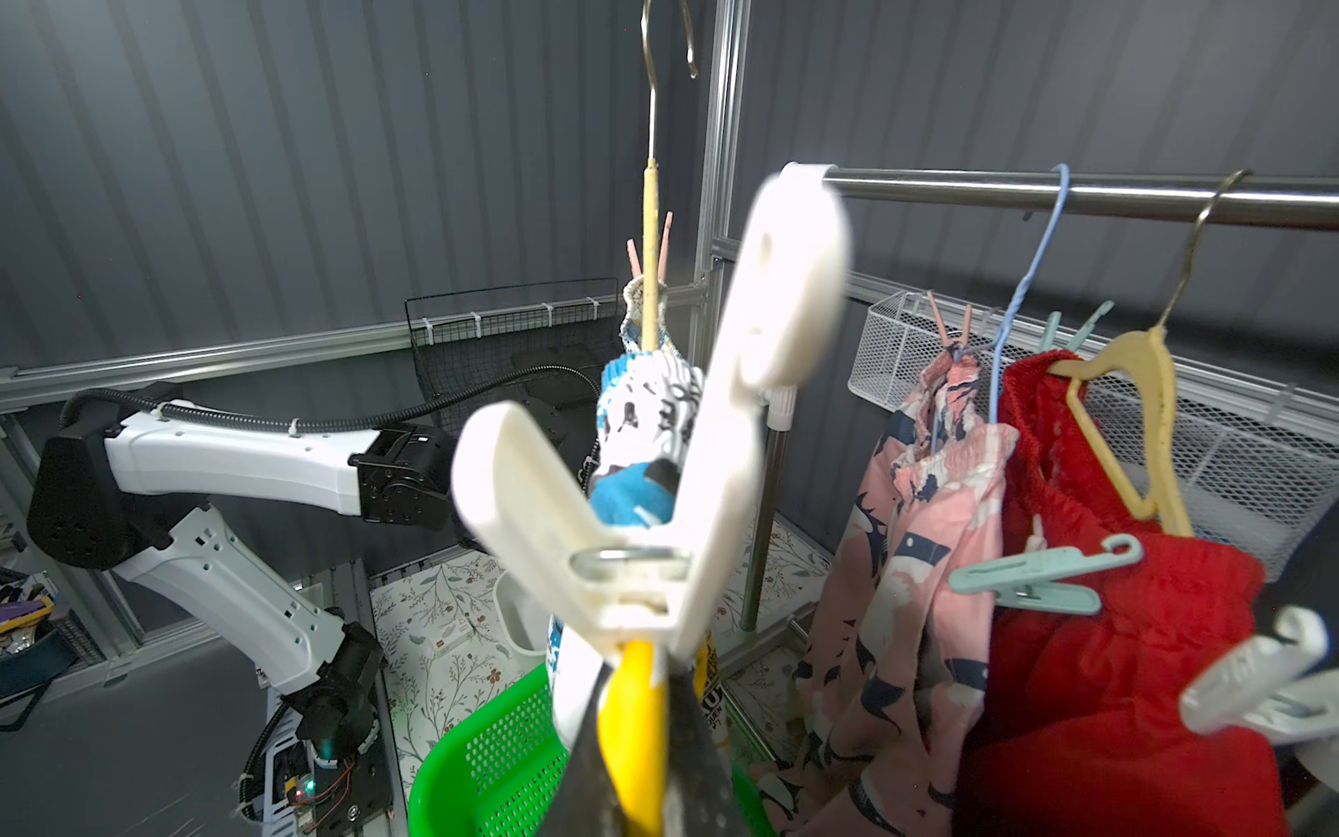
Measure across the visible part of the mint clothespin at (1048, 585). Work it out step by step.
Actual size ≈ 3.0 cm
Endpoints: (1042, 549), (1054, 612)
Size in the image = √((1054 - 1042)² + (612 - 549)²) = 64 px
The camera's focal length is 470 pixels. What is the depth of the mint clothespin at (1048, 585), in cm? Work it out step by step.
Depth = focal length · actual size / size in the image = 470 · 3.0 / 64 = 22.0 cm
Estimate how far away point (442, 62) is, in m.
0.619
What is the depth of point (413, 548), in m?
0.868
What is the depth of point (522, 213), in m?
0.748
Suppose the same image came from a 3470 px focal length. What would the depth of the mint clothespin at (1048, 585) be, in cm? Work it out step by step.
Depth = focal length · actual size / size in the image = 3470 · 3.0 / 64 = 162.7 cm
